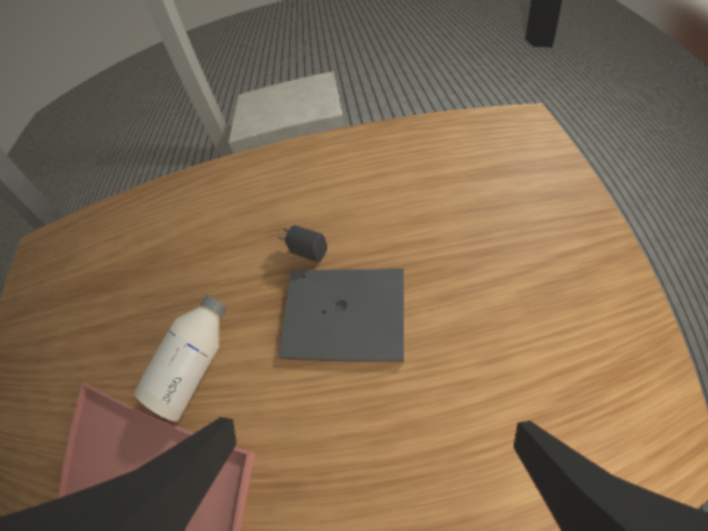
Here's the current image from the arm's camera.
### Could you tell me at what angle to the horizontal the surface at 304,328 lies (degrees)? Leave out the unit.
0

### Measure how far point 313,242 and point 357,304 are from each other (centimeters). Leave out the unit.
8.6

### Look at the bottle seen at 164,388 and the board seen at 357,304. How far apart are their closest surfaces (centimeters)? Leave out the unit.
6.7

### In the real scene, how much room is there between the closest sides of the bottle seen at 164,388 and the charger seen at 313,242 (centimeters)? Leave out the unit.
10.2

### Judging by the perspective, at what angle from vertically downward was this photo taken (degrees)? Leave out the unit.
31

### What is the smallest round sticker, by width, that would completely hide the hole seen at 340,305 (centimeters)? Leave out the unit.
1.4

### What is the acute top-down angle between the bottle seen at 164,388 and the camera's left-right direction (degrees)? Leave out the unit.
63

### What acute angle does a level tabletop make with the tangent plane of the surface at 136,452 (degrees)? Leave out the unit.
0

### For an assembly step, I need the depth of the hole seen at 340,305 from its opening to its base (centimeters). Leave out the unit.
0.4

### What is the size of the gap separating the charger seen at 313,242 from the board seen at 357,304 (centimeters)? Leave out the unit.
1.1

